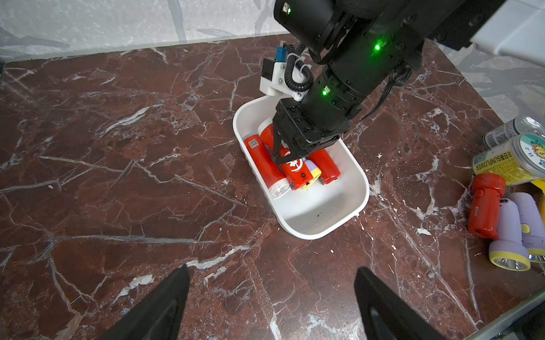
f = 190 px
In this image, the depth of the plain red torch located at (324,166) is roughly 35.1 cm.
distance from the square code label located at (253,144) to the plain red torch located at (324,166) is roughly 13.6 cm
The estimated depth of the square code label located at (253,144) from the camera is 34.9 cm.
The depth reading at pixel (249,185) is 35.4 cm.
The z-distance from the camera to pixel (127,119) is 37.5 cm.
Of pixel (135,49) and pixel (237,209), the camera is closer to pixel (237,209).
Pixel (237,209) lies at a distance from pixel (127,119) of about 27.6 cm.
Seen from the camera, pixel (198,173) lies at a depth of 35.2 cm.
